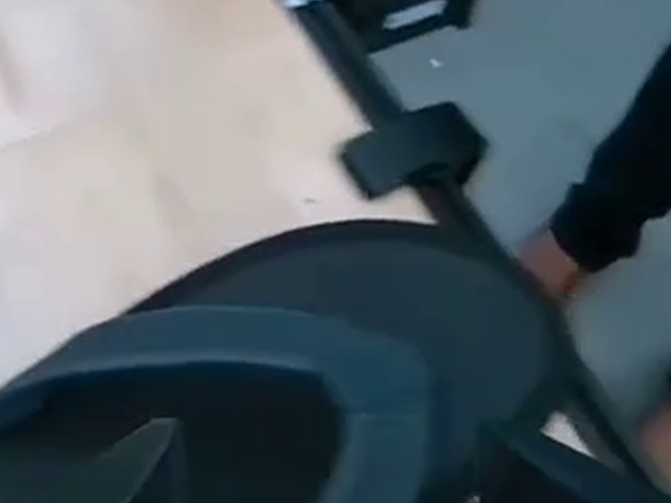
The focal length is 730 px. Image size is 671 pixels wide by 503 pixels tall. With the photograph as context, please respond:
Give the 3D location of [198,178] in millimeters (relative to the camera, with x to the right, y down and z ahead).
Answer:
(-53, -28, 277)

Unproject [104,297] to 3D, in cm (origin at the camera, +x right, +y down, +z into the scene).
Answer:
(-8.2, 1.6, 24.9)

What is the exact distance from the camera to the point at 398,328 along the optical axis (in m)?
0.235

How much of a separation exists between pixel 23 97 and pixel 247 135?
0.091 meters

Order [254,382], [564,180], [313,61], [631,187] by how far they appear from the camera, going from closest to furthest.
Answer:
[254,382], [313,61], [631,187], [564,180]

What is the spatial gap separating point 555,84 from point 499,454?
138.1 centimetres

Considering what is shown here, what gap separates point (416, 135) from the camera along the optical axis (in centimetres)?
28.8

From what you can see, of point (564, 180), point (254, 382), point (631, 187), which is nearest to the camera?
point (254, 382)

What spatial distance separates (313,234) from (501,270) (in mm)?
65

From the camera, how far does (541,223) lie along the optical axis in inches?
48.92

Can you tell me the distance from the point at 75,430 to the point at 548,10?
1.443m

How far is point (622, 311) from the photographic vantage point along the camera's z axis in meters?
1.206

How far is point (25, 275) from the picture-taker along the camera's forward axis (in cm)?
24.9

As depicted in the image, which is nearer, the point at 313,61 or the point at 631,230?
the point at 313,61

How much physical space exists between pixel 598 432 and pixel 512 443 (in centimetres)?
16.2

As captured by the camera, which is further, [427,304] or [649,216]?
[649,216]

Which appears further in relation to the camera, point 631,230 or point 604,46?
point 604,46

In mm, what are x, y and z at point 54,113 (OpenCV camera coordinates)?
(-112, -55, 283)

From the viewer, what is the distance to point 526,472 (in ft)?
0.298

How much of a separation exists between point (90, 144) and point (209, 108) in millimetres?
49

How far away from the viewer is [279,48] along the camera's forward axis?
12.22 inches

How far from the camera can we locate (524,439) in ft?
0.319

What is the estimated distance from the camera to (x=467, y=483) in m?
0.220
